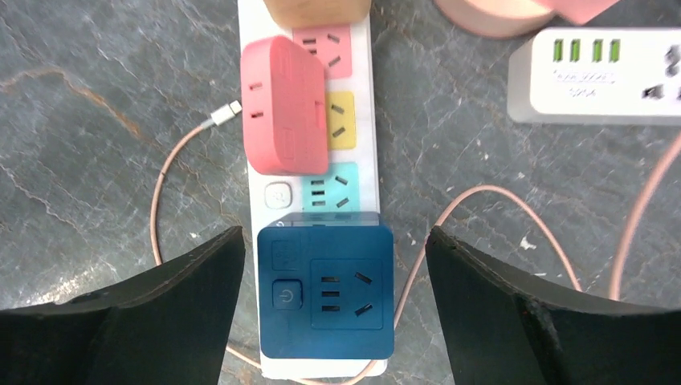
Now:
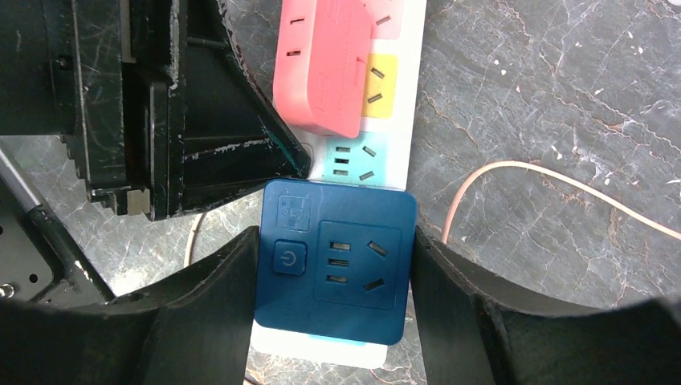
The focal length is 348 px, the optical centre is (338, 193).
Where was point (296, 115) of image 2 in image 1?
moved
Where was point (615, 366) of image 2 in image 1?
on the gripper
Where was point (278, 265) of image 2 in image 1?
moved
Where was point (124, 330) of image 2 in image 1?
on the gripper
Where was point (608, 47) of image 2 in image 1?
[460, 151]
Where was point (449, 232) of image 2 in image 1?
hidden
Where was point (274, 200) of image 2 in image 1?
moved
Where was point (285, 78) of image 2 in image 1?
moved
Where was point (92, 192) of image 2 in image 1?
moved
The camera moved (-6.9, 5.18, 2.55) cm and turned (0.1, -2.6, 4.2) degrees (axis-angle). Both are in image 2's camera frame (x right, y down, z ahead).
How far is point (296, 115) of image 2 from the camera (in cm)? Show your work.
Match in image 1: it moved, so can't triangulate
Estimated depth ≈ 13.9 cm
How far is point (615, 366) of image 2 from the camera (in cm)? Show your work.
Match in image 1: it moves with the camera, so can't triangulate
Estimated depth ≈ 4.2 cm
